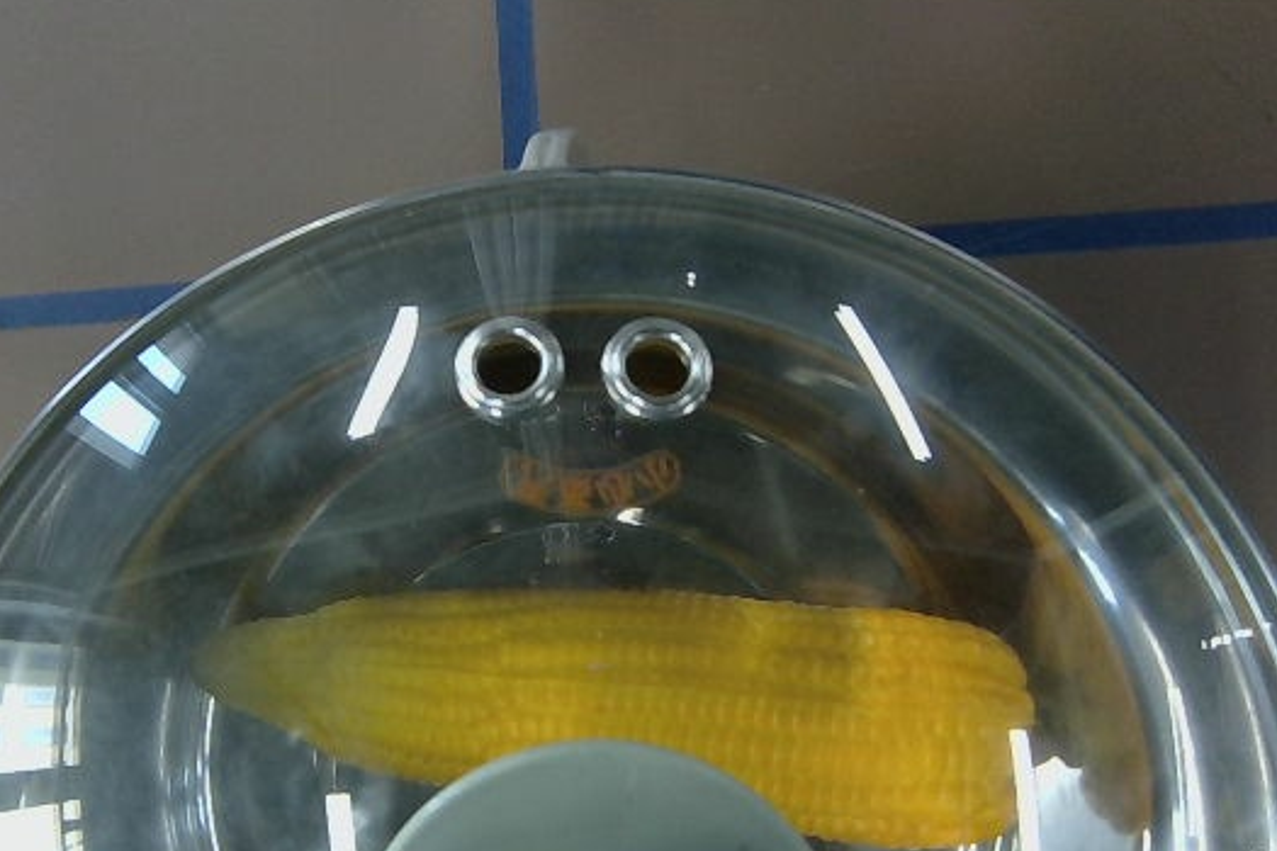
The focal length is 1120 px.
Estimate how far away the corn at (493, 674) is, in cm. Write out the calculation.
Physical size ≈ 16.4 cm
Endpoints: (213, 637), (1008, 743)
Size in pixels = √((1008 - 213)² + (743 - 637)²) = 802 px
Distance from the camera = focal length · physical size / size in pixels = 1120 · 16.4 / 802 = 22.9 cm
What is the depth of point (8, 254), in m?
0.330
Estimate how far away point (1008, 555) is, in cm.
20.7
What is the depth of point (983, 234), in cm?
31.3
